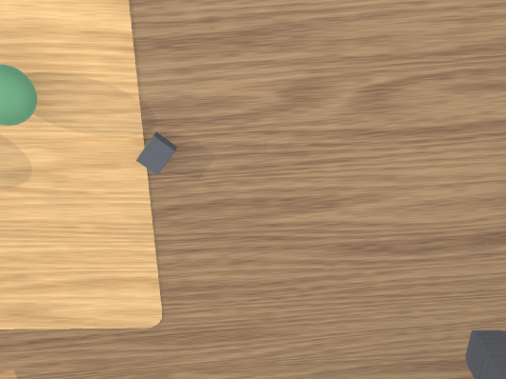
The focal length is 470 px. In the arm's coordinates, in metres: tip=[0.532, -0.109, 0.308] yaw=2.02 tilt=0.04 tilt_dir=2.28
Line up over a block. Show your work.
Block: pixel (156, 153)
Going straight down, the gripper lands at: (237, 84)
Gap right in the image: about -0.062 m
Gap up in the image: about -0.047 m
Image right, in the arm's axes = (cos(yaw), sin(yaw)) = (cos(2.02), sin(2.02)) = (-0.434, 0.901)
Image up, in the arm's axes = (-sin(yaw), cos(yaw)) = (-0.901, -0.434)
Move = gap right * image right + gap up * image up = -0.062 * (-0.434, 0.901) + (-0.047) * (-0.901, -0.434) = (0.069, -0.035) m
Goal = tip + move = (0.532, -0.109) + (0.069, -0.035) = (0.601, -0.144) m
Distance to move = sqrt(0.069^2 + (-0.035)^2) = 0.077 m
Lined up already (within 0.02 m)? 0.077 >= 0.02, so no
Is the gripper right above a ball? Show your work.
Ball: pixel (3, 94)
Going straight down, the gripper lands at: (237, 84)
Gap right in the image: about -0.150 m
Gap up in the image: about 0.005 m, after correcting for the viewing angle (in raw pixels, the point is below the landing spot)
Image right, in the arm's axes = (cos(yaw), sin(yaw)) = (cos(2.02), sin(2.02)) = (-0.434, 0.901)
Image up, in the arm's axes = (-sin(yaw), cos(yaw)) = (-0.901, -0.434)
Move = gap right * image right + gap up * image up = -0.150 * (-0.434, 0.901) + 0.005 * (-0.901, -0.434) = (0.061, -0.137) m
Goal = tip + move = (0.532, -0.109) + (0.061, -0.137) = (0.593, -0.246) m
Distance to move = sqrt(0.061^2 + (-0.137)^2) = 0.150 m
Lined up (within 0.02 m)? 0.150 >= 0.02, so no
